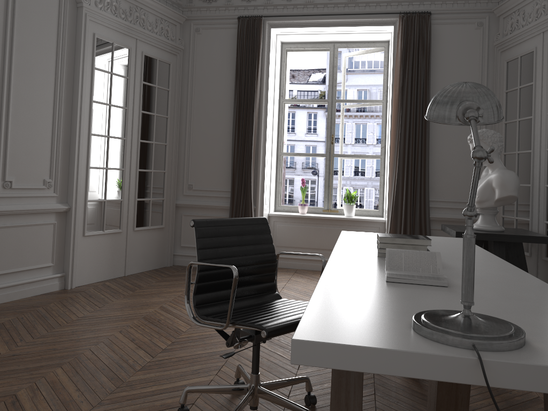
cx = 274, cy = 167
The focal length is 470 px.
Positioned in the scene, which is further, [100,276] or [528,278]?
[100,276]

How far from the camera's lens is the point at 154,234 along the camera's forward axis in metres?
5.62

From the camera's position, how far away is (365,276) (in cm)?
189

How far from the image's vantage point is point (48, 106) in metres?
4.35

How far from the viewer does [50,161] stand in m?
4.39

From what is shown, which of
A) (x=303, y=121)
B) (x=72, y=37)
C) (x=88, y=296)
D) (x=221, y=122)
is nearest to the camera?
(x=88, y=296)

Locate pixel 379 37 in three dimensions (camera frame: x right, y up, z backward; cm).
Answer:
(136, 167, -610)

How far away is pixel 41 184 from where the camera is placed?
4.31 metres

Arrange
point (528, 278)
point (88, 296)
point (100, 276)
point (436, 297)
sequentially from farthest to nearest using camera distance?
point (100, 276)
point (88, 296)
point (528, 278)
point (436, 297)

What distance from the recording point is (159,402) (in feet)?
7.67

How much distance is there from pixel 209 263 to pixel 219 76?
4.26m

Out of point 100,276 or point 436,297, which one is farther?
point 100,276

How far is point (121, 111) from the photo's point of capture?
510cm

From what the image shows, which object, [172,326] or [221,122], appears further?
[221,122]

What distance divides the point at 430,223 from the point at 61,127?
13.3 feet

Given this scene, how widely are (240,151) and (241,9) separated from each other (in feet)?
5.86

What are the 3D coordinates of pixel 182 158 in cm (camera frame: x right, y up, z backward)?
(-116, 11, -603)

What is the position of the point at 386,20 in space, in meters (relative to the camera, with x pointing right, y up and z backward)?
(1.33, 1.73, -5.59)

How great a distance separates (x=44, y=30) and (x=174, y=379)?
332cm

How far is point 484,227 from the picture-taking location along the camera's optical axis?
4174 mm

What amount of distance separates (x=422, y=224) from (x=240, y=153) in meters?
2.29

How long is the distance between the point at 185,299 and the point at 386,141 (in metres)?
4.40

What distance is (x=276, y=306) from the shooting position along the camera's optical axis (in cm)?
224
